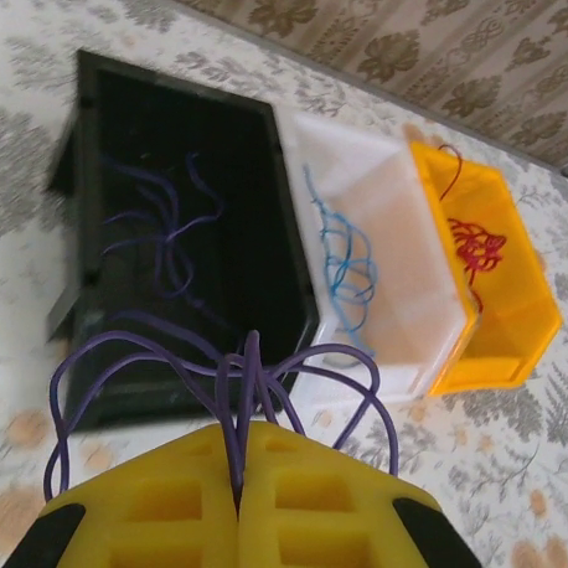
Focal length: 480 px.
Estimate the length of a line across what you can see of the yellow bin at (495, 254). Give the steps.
Real size ≈ 18.1 cm
Edges: (480, 165), (497, 387)
Size in pixels = √((497 - 480)² + (387 - 165)²) = 223 px
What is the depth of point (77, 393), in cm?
21.0
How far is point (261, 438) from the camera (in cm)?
8.4
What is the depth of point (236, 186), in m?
0.313
